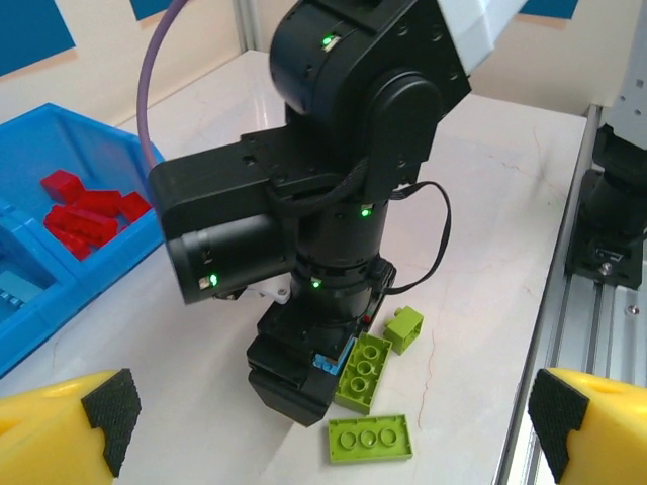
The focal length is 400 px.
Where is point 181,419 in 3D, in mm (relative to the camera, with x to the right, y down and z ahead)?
(-122, 153, 338)

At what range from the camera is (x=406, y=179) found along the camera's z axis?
0.186 metres

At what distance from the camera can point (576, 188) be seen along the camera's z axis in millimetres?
529

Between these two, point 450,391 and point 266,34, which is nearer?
point 450,391

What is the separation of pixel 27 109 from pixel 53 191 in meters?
0.166

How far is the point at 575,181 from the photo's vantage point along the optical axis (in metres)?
0.539

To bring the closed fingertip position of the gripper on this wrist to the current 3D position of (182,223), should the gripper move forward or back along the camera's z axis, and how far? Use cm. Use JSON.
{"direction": "forward", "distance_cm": 7.7}

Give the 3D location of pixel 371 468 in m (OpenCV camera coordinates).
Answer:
(0.037, 0.176, 0.307)

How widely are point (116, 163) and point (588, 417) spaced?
54.5cm

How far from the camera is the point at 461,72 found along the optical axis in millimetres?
173

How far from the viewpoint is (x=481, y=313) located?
1.316 feet

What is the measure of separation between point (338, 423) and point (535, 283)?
0.260 m

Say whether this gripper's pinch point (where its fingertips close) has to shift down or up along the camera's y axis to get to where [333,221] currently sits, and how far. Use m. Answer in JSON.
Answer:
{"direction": "up", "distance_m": 0.045}

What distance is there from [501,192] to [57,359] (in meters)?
0.548

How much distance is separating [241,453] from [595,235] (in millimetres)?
442

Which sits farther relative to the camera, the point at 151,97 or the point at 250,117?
the point at 151,97

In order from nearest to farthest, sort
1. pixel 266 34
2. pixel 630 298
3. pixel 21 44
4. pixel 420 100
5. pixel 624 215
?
pixel 420 100
pixel 630 298
pixel 624 215
pixel 21 44
pixel 266 34

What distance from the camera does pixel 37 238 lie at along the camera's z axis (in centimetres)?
36.0

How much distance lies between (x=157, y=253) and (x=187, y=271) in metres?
0.328

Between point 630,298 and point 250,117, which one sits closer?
point 630,298

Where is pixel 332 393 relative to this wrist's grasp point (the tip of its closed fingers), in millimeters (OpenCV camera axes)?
(4, 65, 167)

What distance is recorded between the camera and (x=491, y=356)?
36.9 centimetres

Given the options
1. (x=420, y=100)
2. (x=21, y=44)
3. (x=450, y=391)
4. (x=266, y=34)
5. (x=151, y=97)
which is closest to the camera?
(x=420, y=100)

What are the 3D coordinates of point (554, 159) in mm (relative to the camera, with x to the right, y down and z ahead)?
(336, -121, 575)

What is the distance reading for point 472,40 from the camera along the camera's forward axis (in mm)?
167

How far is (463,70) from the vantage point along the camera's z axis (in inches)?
6.80

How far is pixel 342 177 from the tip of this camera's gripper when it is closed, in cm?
11.2
